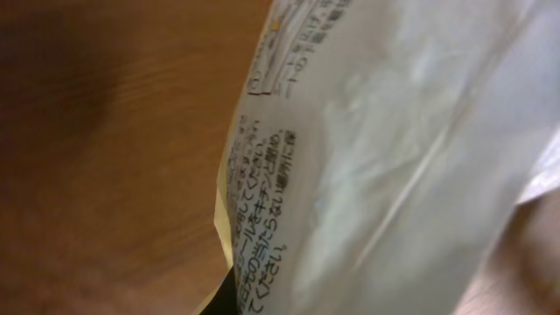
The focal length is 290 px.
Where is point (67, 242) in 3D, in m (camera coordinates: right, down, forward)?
(-0.210, 0.083, 0.276)

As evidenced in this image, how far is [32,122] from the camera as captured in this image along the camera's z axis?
0.886 ft

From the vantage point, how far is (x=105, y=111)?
0.279 meters

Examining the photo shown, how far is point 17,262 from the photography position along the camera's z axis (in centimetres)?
27.1

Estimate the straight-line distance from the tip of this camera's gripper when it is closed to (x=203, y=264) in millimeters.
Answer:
228

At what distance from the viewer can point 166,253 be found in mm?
289

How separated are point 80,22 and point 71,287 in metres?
0.260

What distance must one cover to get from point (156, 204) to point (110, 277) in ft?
0.282

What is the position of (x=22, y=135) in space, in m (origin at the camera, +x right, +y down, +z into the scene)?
(-0.248, -0.022, 0.269)

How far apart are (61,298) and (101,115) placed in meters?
0.185

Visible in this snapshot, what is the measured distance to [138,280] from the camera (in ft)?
0.939

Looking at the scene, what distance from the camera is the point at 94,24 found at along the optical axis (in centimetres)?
27.5

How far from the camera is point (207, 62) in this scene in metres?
0.291

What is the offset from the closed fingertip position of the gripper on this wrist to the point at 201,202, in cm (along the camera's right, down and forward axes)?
(-8.1, 1.2, 19.8)

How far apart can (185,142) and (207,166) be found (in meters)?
0.034

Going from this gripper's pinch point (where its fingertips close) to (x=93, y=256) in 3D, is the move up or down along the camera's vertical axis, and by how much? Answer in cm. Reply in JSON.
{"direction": "down", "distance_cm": 6.4}

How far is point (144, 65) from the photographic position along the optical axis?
28.2cm

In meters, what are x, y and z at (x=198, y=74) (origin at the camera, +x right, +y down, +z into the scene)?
(-0.085, -0.086, 0.290)

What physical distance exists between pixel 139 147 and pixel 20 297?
18.2cm

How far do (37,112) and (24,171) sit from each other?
59 mm

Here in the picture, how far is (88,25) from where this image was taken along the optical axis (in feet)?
0.900
